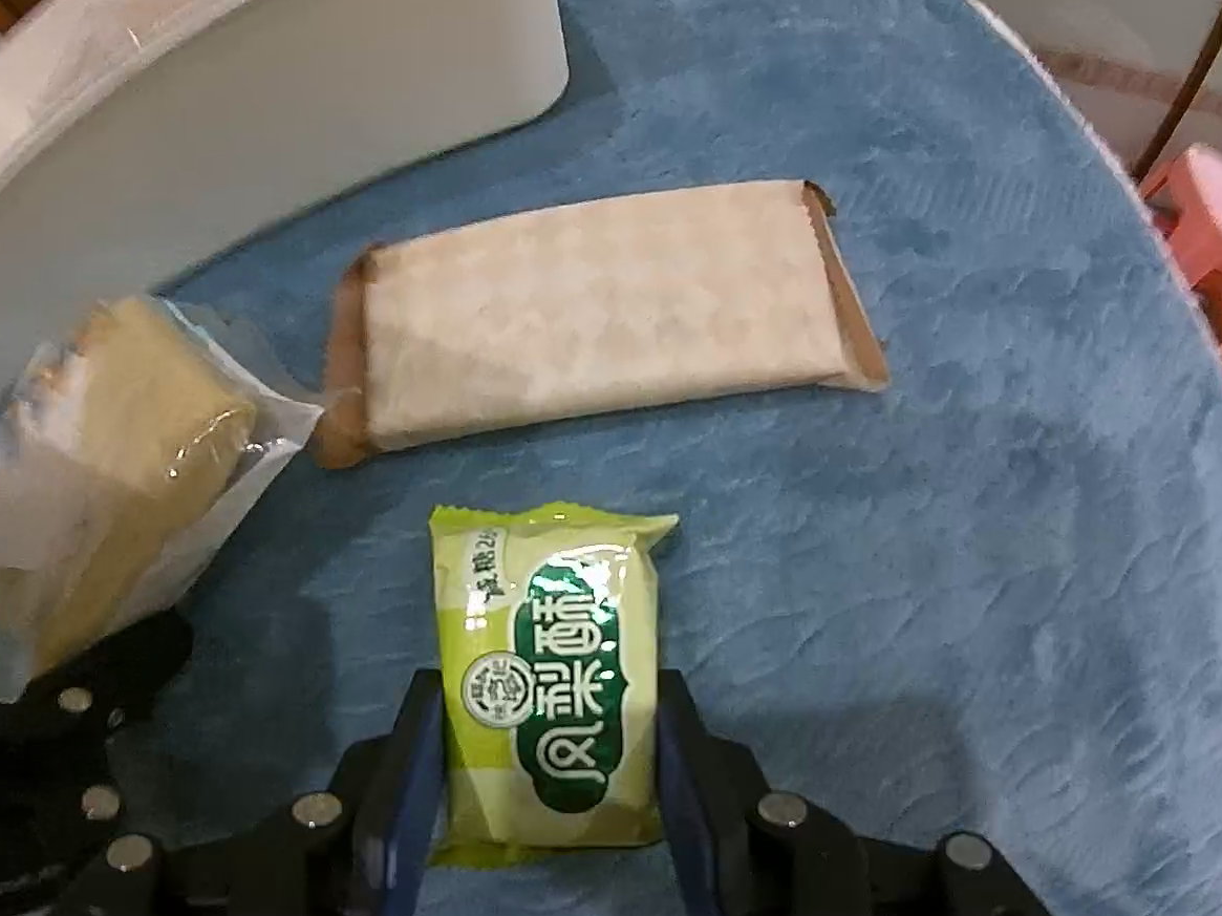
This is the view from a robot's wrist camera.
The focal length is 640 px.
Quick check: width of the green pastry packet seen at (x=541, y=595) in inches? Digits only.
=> 1.4
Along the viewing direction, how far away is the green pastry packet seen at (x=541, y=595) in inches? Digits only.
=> 4.3
